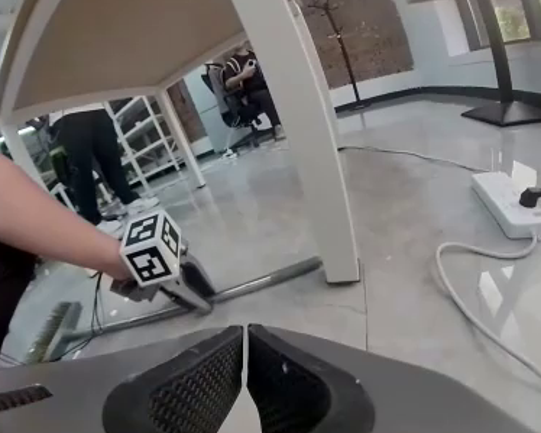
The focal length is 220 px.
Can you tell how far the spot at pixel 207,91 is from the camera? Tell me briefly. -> 99.8 inches or so.
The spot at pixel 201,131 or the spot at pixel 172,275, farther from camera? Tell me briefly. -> The spot at pixel 201,131 is deeper.
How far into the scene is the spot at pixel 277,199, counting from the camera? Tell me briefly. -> Approximately 31.3 inches.
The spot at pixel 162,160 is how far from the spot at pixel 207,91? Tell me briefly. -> 60.7 inches
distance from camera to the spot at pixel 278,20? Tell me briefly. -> Looks like 7.2 inches.
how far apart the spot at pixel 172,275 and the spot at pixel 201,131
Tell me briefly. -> 141.8 inches
